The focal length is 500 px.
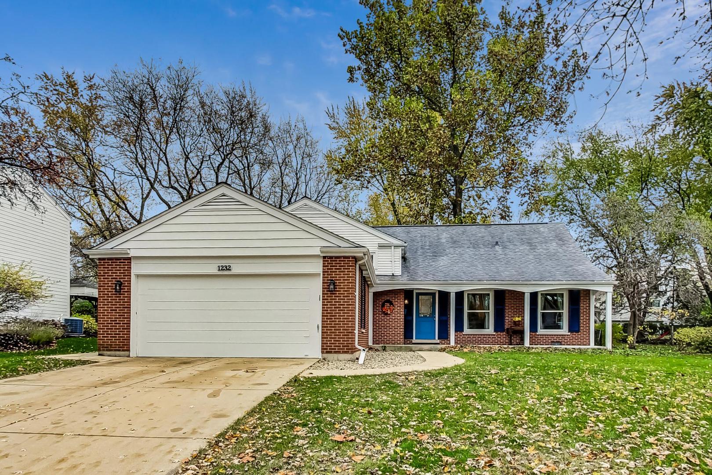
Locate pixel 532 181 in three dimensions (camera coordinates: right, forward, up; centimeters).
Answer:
(892, 2512, 281)

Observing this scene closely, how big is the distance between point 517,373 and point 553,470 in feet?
16.7

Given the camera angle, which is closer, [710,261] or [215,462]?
[215,462]

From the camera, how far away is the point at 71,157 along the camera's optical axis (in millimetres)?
18734

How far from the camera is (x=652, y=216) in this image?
68.9 feet

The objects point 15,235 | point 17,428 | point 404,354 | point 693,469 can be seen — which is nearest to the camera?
point 693,469

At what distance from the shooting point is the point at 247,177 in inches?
1085

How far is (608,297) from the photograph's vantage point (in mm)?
16438

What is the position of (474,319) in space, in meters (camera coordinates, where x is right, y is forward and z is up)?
(4.21, 17.67, -2.90)

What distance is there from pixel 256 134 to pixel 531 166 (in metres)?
14.4

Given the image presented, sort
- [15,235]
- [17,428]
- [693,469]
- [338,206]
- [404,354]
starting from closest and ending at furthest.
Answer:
[693,469], [17,428], [404,354], [15,235], [338,206]

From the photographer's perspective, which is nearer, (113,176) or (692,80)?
(692,80)

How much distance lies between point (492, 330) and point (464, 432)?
1291 centimetres

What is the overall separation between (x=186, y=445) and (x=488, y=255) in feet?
51.4

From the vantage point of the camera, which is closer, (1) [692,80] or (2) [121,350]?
(1) [692,80]

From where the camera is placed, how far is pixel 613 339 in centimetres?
2075

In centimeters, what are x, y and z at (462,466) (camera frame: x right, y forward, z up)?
(90, 420, -194)

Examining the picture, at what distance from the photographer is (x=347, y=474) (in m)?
4.01

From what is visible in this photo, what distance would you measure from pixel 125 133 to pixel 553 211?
22.3 metres

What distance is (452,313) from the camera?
17062 millimetres

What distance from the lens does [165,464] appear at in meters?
4.03

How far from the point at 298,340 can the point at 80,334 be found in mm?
14646

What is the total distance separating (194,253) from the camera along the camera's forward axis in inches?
441
